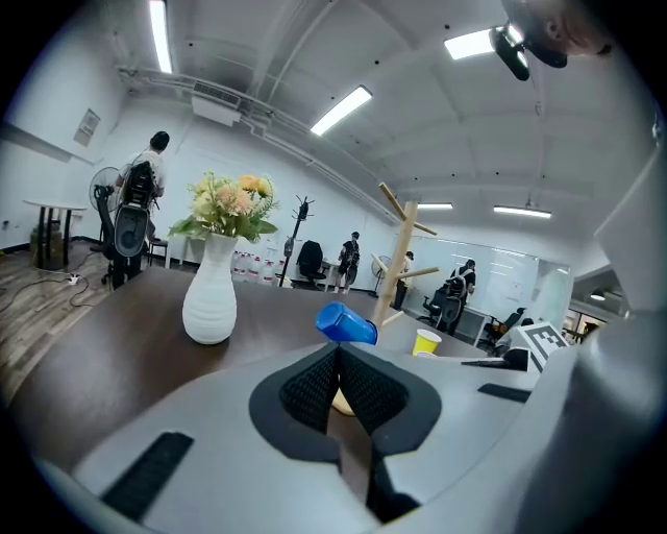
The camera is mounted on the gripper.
Input: How much distance separates the camera from point (332,358)?
A. 0.04 meters
B. 0.09 meters
C. 0.02 meters
Output: B
Input: Please determine how far apart point (320,375) and point (446,154) are.
A. 6.20 meters
B. 4.07 meters
Output: B
Input: What's the distance to point (320,375) from the camera position?
A. 0.08 meters
B. 0.06 meters
C. 0.04 meters
D. 0.11 meters
Output: A
Input: Point (228,147) is how far from the camera?
A. 2.22 meters
B. 3.15 meters
C. 4.45 meters
D. 1.57 meters
Output: A
